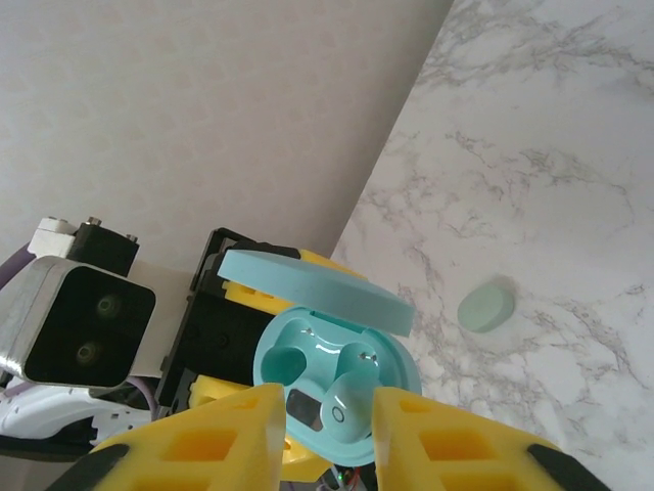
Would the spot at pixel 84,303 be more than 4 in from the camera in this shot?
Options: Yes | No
Yes
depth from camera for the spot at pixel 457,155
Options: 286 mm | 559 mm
559 mm
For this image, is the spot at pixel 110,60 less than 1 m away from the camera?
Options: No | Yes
Yes
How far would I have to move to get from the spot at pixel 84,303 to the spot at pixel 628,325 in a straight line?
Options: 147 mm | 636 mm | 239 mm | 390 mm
390 mm
